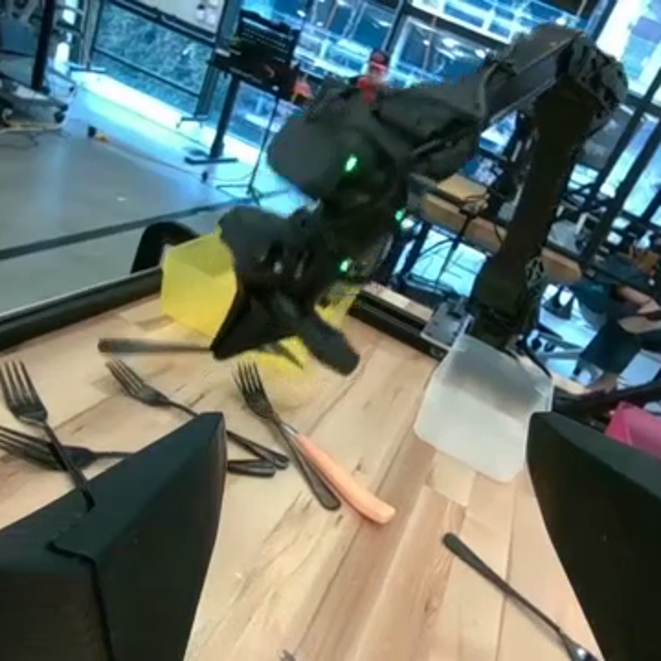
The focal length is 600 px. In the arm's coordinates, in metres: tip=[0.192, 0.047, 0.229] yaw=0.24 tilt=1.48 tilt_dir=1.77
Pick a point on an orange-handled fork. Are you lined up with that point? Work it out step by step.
Orange-handled fork: at (336, 480)
Where the gripper would land if lowered straight down: below the picture
Gap right in the picture ~ 0.096 m
Gap up in the picture ~ 0.300 m
Picture right, in the arm's axes = (cos(yaw), sin(yaw)) = (cos(0.24), sin(0.24)) = (0.971, 0.238)
Picture up, in the arm's axes = (-sin(yaw), cos(yaw)) = (-0.238, 0.971)
Move = gap right * picture right + gap up * picture up = 0.096 * (0.971, 0.238) + 0.300 * (-0.238, 0.971) = (0.022, 0.314) m
Target = tip + move = (0.192, 0.047) + (0.022, 0.314) = (0.214, 0.361) m
Length of the move = sqrt(0.022**2 + 0.314**2) = 0.315 m
Lined up (within 0.02 m)? 0.315 >= 0.02, so no
